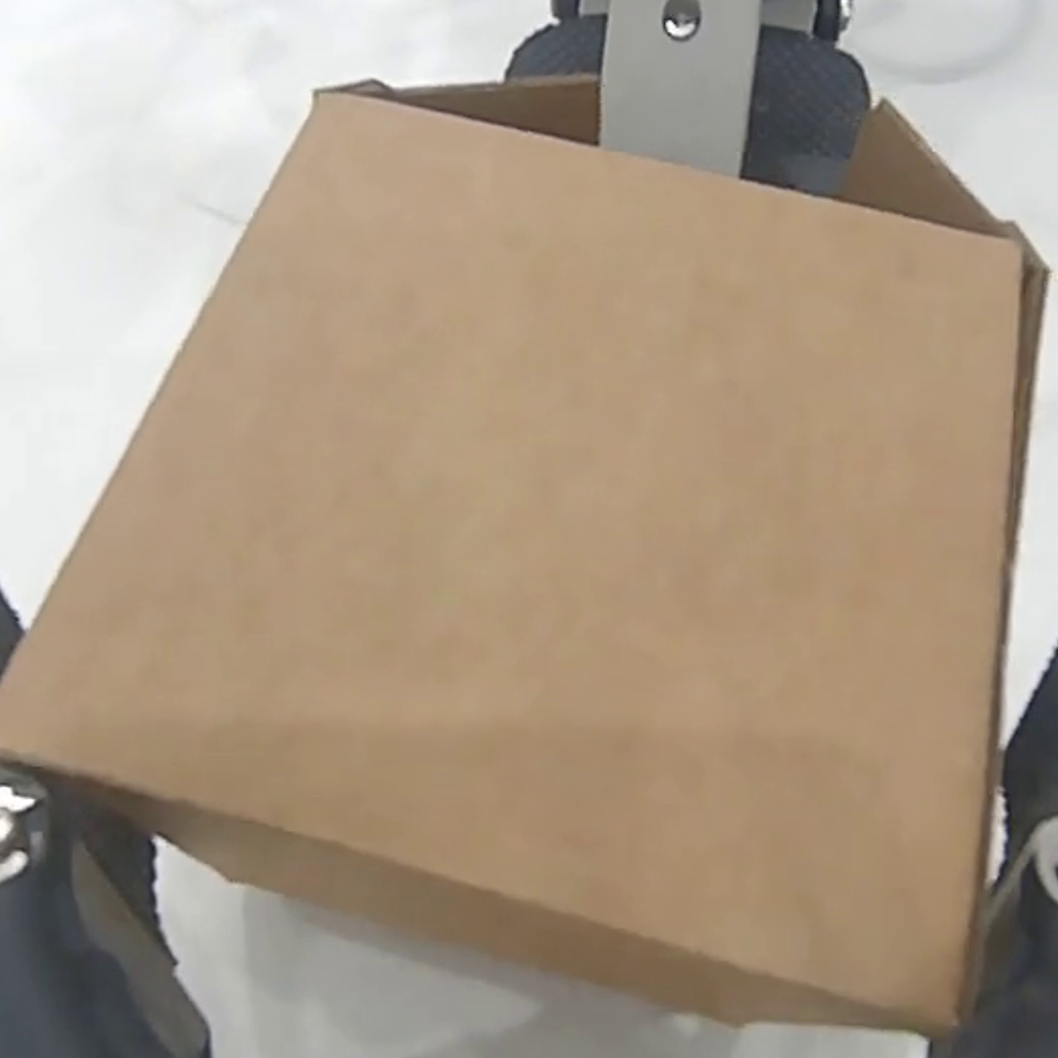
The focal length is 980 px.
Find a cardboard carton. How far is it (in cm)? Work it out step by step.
Location: (539, 573)
Endpoints: (104, 494), (1006, 584)
Span in the image = sqrt((1006 - 104)^2 + (584 - 494)^2) = 906 px
True span: about 8.5 cm
Depth = focal length * true span / span in the image = 980 * 8.5 / 906 = 9.2 cm
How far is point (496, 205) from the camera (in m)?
0.107
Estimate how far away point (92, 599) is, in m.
0.085
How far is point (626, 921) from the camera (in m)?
0.076
